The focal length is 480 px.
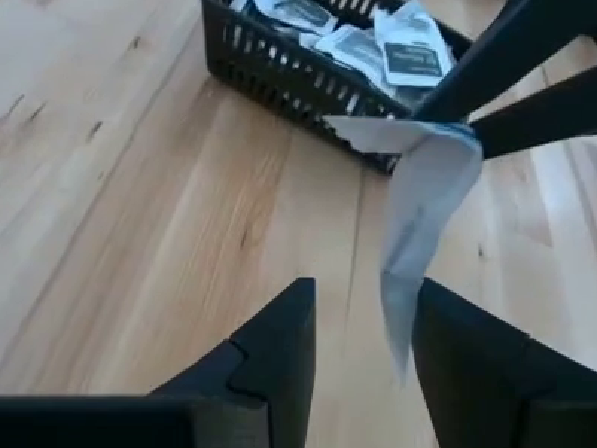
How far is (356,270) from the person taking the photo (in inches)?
9.52

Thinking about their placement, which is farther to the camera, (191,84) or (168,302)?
(191,84)

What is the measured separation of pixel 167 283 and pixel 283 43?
0.135 meters

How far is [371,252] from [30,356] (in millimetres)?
157

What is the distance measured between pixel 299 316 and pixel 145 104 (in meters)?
0.214

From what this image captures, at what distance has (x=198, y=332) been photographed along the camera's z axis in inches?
7.80

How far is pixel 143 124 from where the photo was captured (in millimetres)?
255

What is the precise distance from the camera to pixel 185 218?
0.229m

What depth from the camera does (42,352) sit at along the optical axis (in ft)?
0.578

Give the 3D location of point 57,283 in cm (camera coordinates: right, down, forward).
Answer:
(-9.4, 2.3, 19.2)

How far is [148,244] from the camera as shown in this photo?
215 millimetres

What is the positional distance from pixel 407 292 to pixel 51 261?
15.6 cm

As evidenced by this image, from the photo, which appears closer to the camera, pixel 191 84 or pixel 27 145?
pixel 27 145

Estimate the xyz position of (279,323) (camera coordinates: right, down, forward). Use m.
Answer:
(-0.003, 0.017, 0.081)

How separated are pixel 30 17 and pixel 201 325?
0.683ft

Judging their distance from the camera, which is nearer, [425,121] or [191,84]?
[425,121]

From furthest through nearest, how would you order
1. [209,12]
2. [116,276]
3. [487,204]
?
[487,204], [209,12], [116,276]

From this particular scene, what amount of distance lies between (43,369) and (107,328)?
25mm

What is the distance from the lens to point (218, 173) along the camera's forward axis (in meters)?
0.251

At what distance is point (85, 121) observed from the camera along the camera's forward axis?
0.800 feet

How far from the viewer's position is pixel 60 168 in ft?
0.733

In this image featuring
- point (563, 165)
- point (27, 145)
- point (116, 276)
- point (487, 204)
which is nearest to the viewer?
point (116, 276)

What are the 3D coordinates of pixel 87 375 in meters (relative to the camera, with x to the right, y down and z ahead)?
(-0.075, 0.054, 0.176)
